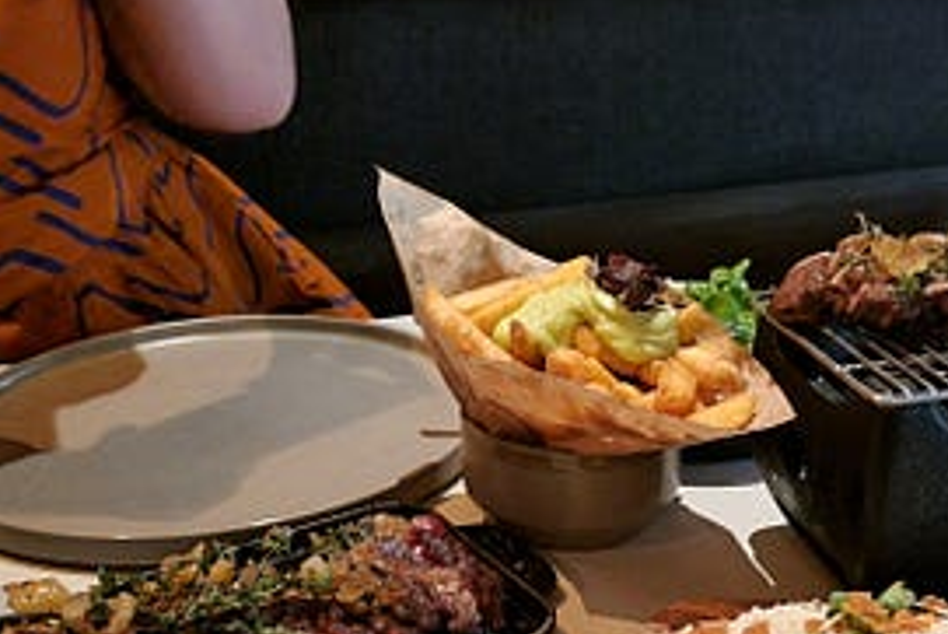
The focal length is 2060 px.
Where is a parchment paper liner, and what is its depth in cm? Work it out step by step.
Location: (519, 387)
Opposite edges: (379, 197), (676, 446)
Size in pixels = √((676 − 379)² + (446 − 197)²) = 388 px
Actual size ≈ 16.9 cm
Distance = focal length × actual size ÷ size in pixels = 2060 × 16.9 ÷ 388 = 89.7 cm
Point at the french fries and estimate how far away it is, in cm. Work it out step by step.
Location: (596, 362)
Opposite edges: (425, 295), (753, 394)
Size in pixels = √((753 − 425)² + (394 − 295)²) = 343 px
Actual size ≈ 15.0 cm
Distance = focal length × actual size ÷ size in pixels = 2060 × 15.0 ÷ 343 = 90.1 cm
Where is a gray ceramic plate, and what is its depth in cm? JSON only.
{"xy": [187, 436], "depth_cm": 100.4}
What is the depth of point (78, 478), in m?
0.964
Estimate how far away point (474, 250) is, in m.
0.973
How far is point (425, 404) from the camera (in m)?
1.039
